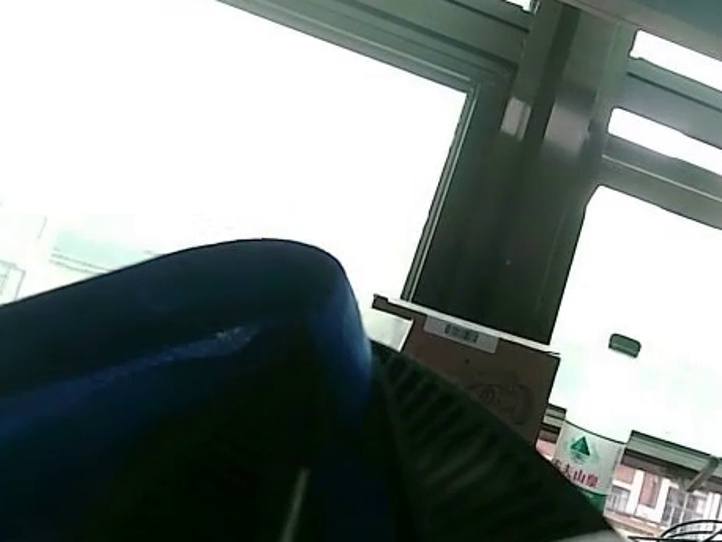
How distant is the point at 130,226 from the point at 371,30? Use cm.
The real-world distance between the point at 371,30 and the point at 130,226 is approximately 53.9 centimeters.

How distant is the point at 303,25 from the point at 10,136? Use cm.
The real-world distance between the point at 10,136 and the point at 303,25 is approximately 53.1 centimeters.

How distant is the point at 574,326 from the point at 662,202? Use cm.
The real-world distance between the point at 662,202 and the point at 574,326 is approximately 26.0 centimeters.

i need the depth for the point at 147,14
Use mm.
The point at 147,14 is at a depth of 1231 millimeters.

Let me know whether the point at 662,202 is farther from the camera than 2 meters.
no

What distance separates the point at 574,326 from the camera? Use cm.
From the lens, the point at 574,326 is about 121.7 centimeters away.

